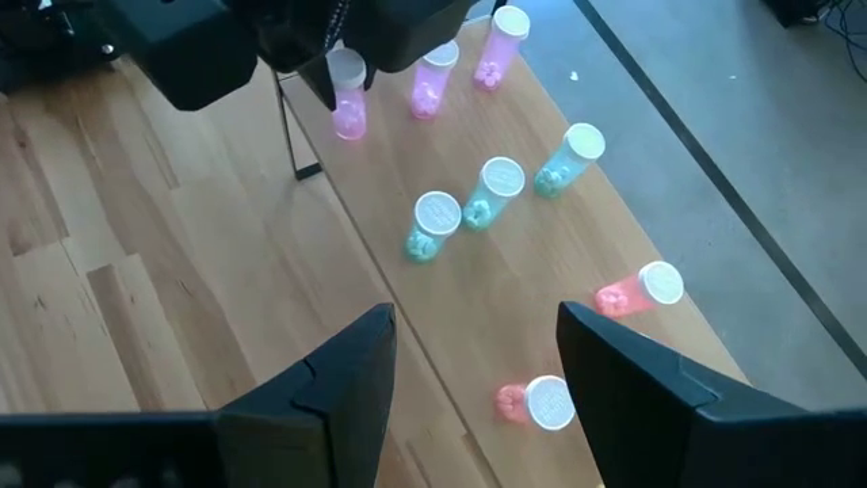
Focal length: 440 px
Q: How big a vertical shift, in the gripper frame, aims the gripper at the pink medicine bottle at <435, 67>? A rough figure will do.
A: Nudge it 63 millimetres up.
Q: Quick sanity check: is the white cap at <660, 279> closer than 400 millimetres to the end effector tips? Reply YES or NO.
A: YES
Q: To grab the pink medicine bottle at <435, 67>, do I steer left or right?
A: That's left.
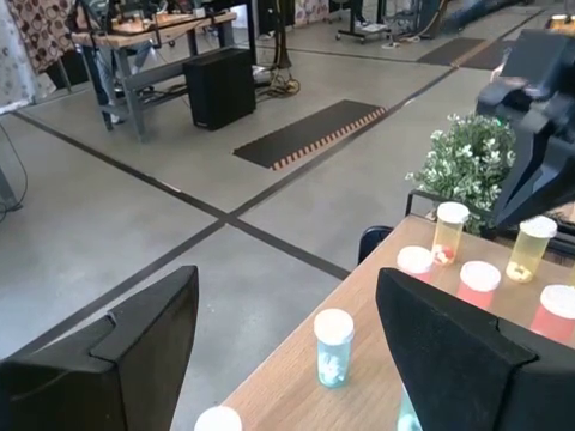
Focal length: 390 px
Q: How big a vertical shift, in the gripper frame, aims the gripper at the white cap at <333, 322>? A rough figure will do.
A: Nudge it 110 millimetres down.
Q: Quick sanity check: is the yellow bottle at <538, 229> closer than 100 millimetres to the end effector tips? Reply YES or NO.
A: NO
Q: To grab the white cap at <333, 322>, do I steer left or right?
A: That's right.
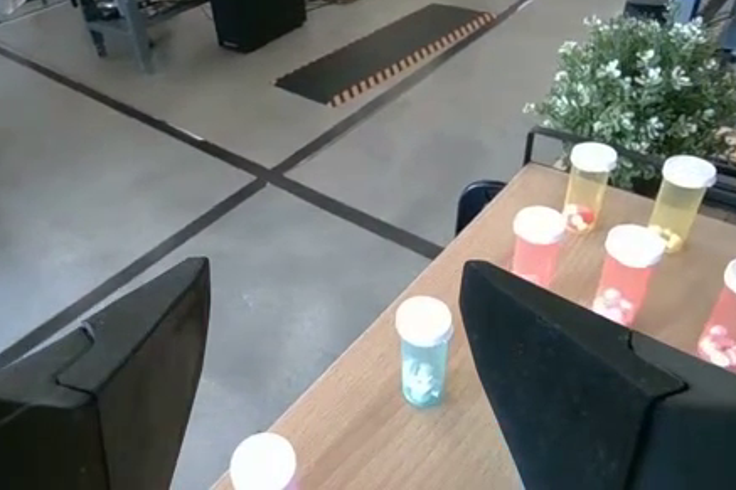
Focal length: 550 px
Q: How big a vertical shift, in the gripper frame, aims the gripper at the cap at <265, 457>? A rough figure will do.
A: Nudge it 127 millimetres down.
Q: To grab the cap at <265, 457>, do I steer left or right?
A: That's left.
